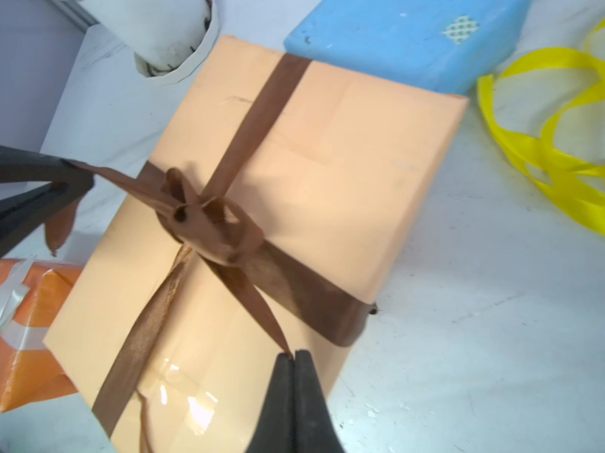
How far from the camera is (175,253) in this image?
5.68 inches

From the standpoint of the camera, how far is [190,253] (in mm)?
142

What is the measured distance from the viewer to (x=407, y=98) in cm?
12.9

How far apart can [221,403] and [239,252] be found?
0.222ft

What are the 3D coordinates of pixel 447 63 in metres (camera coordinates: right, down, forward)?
(0.102, -0.107, 0.181)

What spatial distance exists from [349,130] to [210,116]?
0.09 metres

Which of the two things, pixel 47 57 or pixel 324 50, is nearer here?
pixel 324 50

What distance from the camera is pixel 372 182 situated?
124 mm

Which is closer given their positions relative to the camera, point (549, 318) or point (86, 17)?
point (549, 318)

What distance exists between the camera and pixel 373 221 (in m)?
0.12

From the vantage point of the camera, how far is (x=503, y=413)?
19.2 cm

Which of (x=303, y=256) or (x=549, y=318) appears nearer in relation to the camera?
(x=303, y=256)

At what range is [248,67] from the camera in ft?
0.53

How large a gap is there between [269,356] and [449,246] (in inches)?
7.15

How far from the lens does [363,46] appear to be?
204 mm

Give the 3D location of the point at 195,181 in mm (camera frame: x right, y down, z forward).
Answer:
(-65, -26, 150)

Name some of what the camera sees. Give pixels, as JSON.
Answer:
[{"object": "dark brown ribbon bow", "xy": [215, 223]}]

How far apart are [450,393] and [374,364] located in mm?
57
